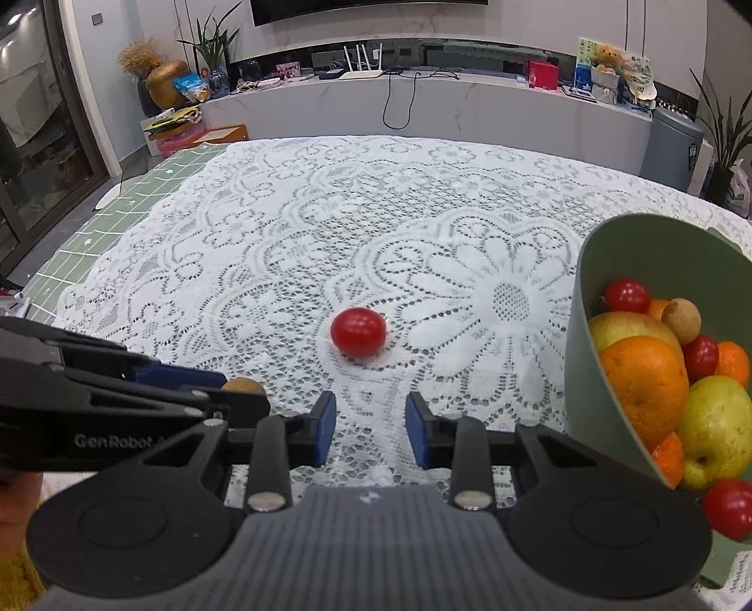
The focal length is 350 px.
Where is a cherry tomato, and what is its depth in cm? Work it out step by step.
Position in the image: (359, 331)
Edge pixels: (331, 324), (385, 342)
Size in pixels = √((385 - 331)² + (342 - 324)²) = 57 px
Actual size ≈ 3.4 cm
Distance from the camera = focal length · actual size / size in pixels = 350 · 3.4 / 57 = 20.9 cm
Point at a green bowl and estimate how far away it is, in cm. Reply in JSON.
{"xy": [580, 356], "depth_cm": 11.8}
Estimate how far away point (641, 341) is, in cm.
10.4
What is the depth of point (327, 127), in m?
1.62
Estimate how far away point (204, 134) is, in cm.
177.8
